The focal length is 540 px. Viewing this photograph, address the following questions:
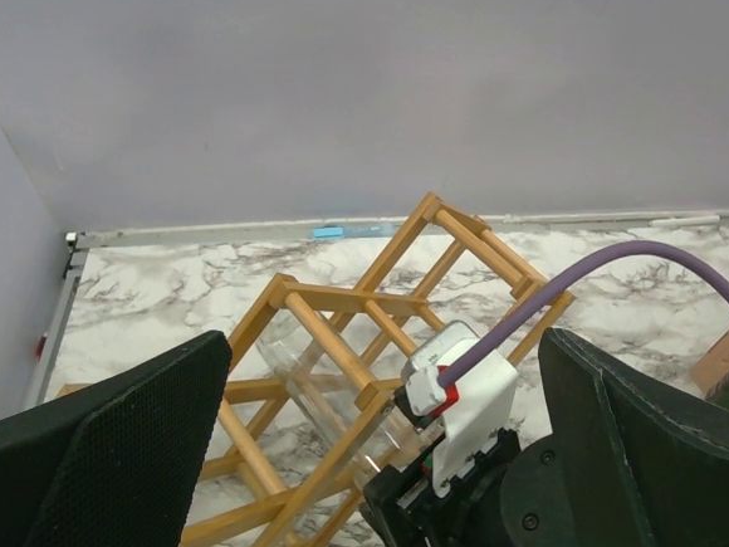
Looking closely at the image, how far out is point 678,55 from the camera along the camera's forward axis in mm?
621

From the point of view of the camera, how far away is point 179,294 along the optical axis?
2.269 ft

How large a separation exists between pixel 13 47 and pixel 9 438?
2.043 ft

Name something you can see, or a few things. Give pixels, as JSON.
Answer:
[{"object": "lattice", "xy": [324, 303]}, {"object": "clear bottle", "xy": [306, 374]}]

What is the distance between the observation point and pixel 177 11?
54.9 cm

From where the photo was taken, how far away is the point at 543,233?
0.78 meters

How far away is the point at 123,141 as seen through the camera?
2.171 feet

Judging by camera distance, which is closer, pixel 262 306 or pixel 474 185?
pixel 262 306

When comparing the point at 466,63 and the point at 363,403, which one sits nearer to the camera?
the point at 363,403

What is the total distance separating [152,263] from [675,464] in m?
0.72

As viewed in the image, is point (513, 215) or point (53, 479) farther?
point (513, 215)

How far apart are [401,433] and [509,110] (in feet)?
1.49

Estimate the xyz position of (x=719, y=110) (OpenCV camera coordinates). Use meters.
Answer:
(0.477, -0.220, 0.687)

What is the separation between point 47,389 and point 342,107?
46.5cm

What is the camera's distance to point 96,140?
657mm

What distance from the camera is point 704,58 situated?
62.5 cm

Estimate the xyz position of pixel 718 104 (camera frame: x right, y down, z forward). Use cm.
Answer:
(47.0, -22.4, 68.0)

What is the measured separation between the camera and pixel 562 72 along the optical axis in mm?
628
